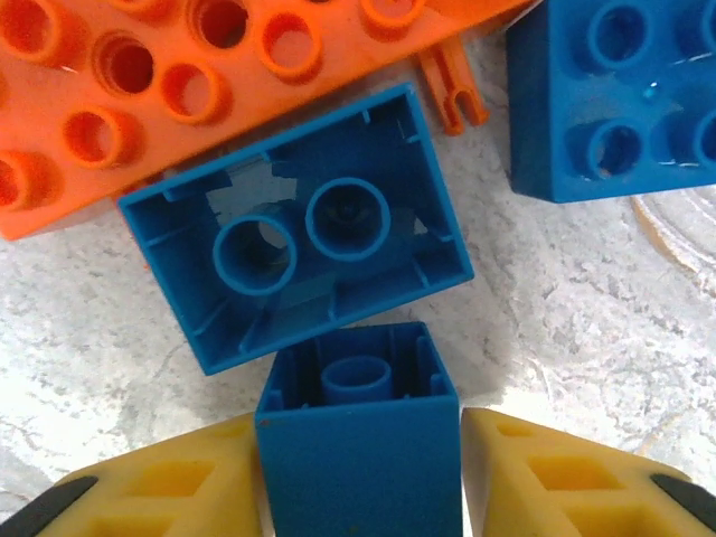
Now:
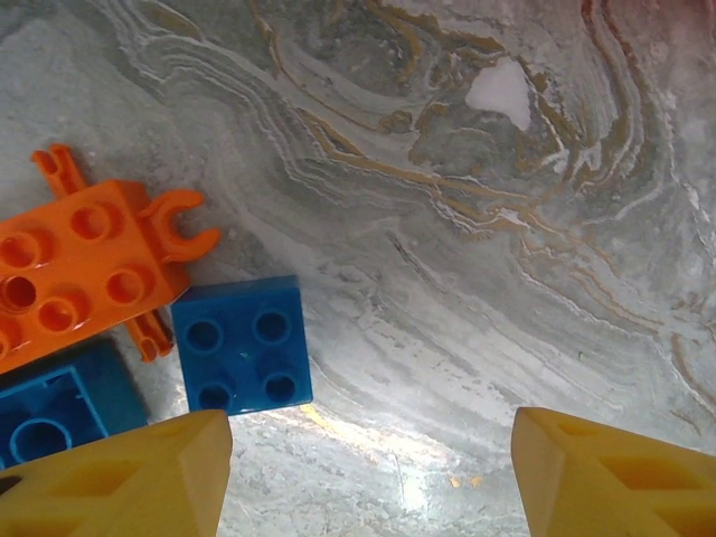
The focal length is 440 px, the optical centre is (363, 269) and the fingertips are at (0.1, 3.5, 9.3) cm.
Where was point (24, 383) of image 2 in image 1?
[340, 109]
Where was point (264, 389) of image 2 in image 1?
[698, 142]
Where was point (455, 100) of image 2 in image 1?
out of view
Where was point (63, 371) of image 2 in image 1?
[394, 94]
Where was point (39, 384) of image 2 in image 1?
[360, 113]
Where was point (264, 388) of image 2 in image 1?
[699, 140]
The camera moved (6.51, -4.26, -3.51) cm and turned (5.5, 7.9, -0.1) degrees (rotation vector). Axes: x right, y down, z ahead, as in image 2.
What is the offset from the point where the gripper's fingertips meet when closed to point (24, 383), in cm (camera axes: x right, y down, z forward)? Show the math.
Same point in image 1: (340, 109)
Lens distortion: small
With the camera's turn undone = (340, 109) rotated by (-5.5, -7.9, 0.1) degrees = (280, 153)
Parallax in x = 280 - 24 = 256 px
Pixels from centre = 280 - 363 = -83 px
Depth = (focal length * move right - pixels from centre * move ahead) / parallax = (440 * 6.51 - (-83) * (-3.51)) / 256 = (2864.4 - 291.33) / 256 = 2573.07 / 256 = 10.1 cm
Right of the camera = (x - centre x) * depth / focal length = (24 - 363) * 10.1 / 440 = -7.8 cm
Down from the camera = (y - centre y) * depth / focal length = (383 - 269) * 10.1 / 440 = 2.6 cm
From the fingertips = (right, down, depth) - fingertips = (-7.8, 2.6, 10.1) - (0.1, 3.5, 9.3) = (-7.9, -0.9, 0.8) cm
Would closing now pinch that exact spot? no
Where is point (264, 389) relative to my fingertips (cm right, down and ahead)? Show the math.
Same point in image 1: (698, 142)
Lens distortion: small
With the camera's turn undone = (698, 142) rotated by (-5.5, -7.9, 0.1) degrees = (605, 196)
Parallax in x = 605 - 264 = 341 px
Pixels from centre = 605 - 363 = 242 px
Depth = (focal length * move right - pixels from centre * move ahead) / parallax = (440 * 6.51 - 242 * (-3.51)) / 341 = (2864.4 - (-849.42)) / 341 = 3713.82 / 341 = 10.9 cm
Right of the camera = (x - centre x) * depth / focal length = (264 - 363) * 10.9 / 440 = -2.5 cm
Down from the camera = (y - centre y) * depth / focal length = (389 - 269) * 10.9 / 440 = 3.0 cm
From the fingertips = (right, down, depth) - fingertips = (-2.5, 3.0, 10.9) - (0.1, 3.5, 9.3) = (-2.6, -0.5, 1.6) cm
Would closing now pinch that exact spot? no
